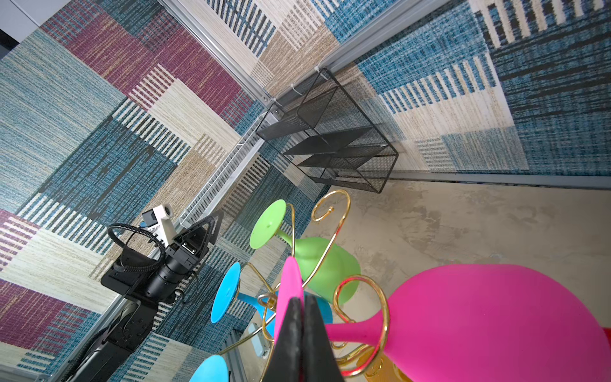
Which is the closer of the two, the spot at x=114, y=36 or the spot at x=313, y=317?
Pretty sure it's the spot at x=313, y=317.
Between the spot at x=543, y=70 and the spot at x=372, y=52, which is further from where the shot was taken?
The spot at x=372, y=52 is the more distant one.
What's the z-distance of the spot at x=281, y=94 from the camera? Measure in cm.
That's 66.6 cm.
